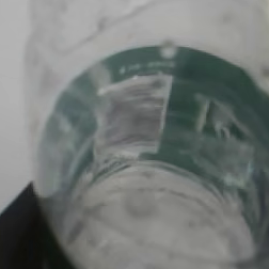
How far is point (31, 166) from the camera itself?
0.288 m

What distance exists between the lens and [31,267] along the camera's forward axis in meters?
0.100

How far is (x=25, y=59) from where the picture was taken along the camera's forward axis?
0.367 meters

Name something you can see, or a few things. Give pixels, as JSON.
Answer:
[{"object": "bottle", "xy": [176, 152]}]

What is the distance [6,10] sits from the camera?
42.8 cm

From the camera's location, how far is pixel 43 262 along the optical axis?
106 millimetres

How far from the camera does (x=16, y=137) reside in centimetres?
30.9
